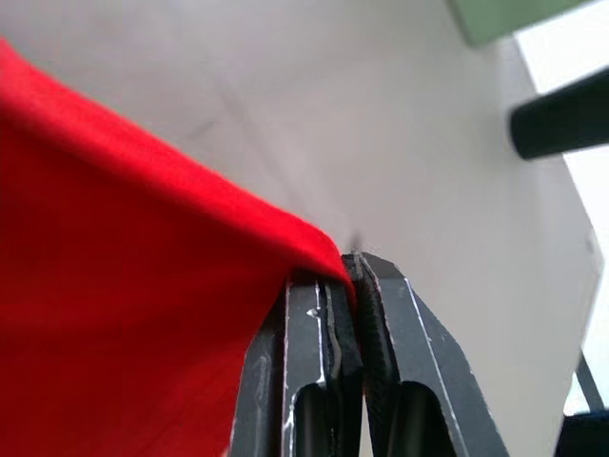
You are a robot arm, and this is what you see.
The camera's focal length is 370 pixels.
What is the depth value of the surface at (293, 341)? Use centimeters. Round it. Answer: Roughly 6 centimeters from the viewpoint.
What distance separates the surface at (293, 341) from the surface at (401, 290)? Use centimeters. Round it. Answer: I get 2 centimeters.
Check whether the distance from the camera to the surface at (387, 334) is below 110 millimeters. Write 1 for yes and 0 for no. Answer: 1
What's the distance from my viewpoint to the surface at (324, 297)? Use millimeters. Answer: Looks like 71 millimeters.
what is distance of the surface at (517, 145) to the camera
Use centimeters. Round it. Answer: Looks like 32 centimeters.
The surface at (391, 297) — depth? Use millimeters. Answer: About 69 millimeters from the camera.
